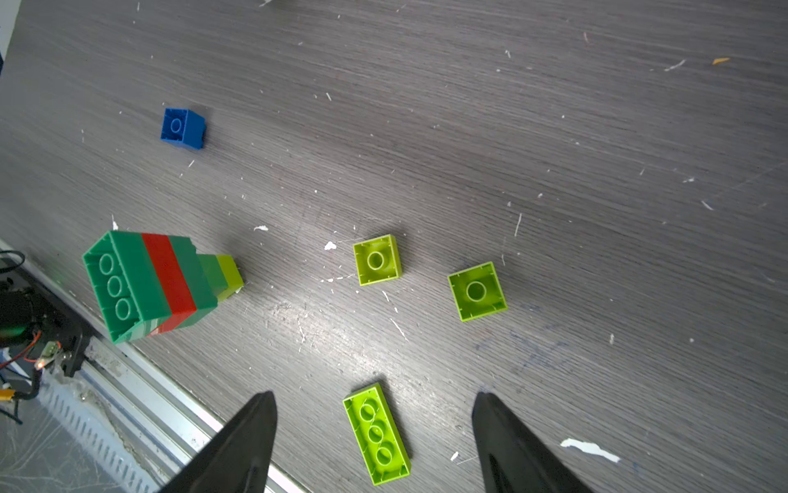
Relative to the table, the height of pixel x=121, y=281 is 96 millimetres.
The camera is 225 millimetres above the table.
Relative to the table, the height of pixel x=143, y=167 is 0 millimetres.
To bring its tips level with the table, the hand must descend 132 millimetres.
